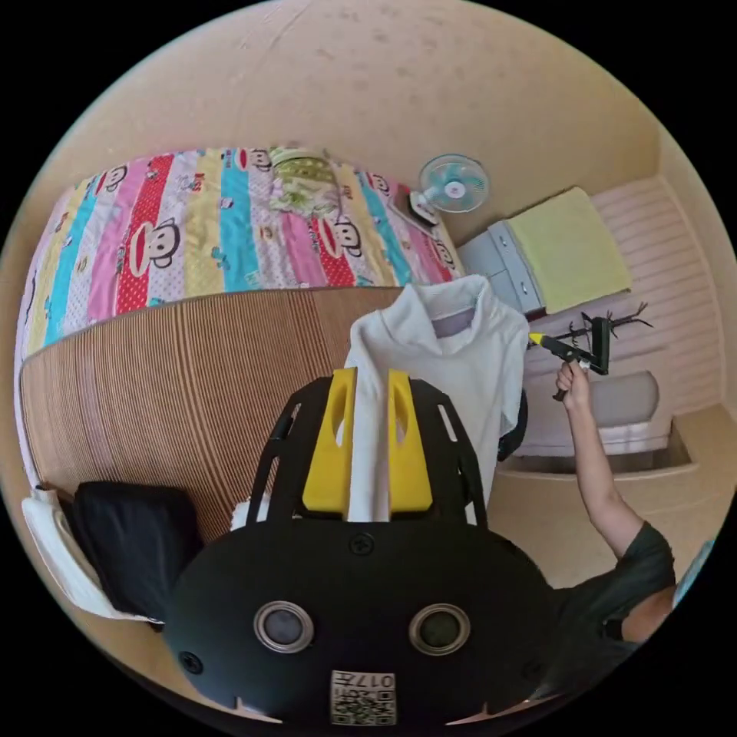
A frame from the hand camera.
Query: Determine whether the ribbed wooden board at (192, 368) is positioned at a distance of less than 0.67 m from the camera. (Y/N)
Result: Y
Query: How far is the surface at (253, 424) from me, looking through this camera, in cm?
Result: 50.3 cm
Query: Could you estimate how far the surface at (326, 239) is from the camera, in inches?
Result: 30.0 in
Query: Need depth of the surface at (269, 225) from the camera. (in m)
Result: 0.624 m
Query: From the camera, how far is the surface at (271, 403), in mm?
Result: 540 mm
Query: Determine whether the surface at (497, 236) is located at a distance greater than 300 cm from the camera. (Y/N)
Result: N
